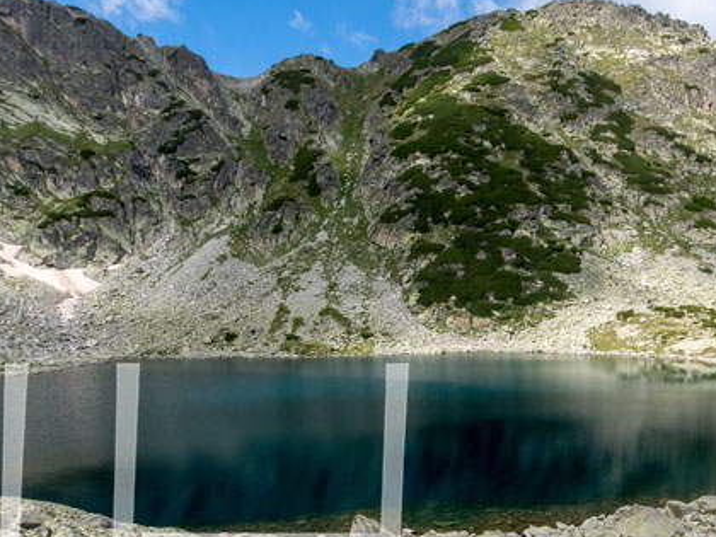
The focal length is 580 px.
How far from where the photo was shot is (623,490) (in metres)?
31.1

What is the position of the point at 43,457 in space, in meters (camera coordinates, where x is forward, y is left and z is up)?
(39.09, 20.26, -12.87)

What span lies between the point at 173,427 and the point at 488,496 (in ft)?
92.3

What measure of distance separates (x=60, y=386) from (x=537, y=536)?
63214mm

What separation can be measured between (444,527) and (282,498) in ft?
30.6

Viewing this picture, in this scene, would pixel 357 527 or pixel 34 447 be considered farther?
pixel 34 447

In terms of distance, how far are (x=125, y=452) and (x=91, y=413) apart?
38.0 meters

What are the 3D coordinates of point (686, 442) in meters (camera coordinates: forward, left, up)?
(39.83, -24.69, -13.23)

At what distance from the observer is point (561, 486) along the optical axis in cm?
3201

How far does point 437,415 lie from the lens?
51.3 meters

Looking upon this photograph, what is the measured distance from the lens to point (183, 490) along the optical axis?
3276 centimetres

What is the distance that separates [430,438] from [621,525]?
2058 cm

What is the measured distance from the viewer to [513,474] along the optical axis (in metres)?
34.4

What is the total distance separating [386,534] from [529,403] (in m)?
40.3

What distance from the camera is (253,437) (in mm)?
44276

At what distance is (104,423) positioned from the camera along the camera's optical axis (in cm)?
4937

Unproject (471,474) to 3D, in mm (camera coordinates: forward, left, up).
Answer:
(34687, -7328, -13259)

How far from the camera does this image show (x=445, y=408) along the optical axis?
178 ft

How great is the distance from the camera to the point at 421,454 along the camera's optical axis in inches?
1539
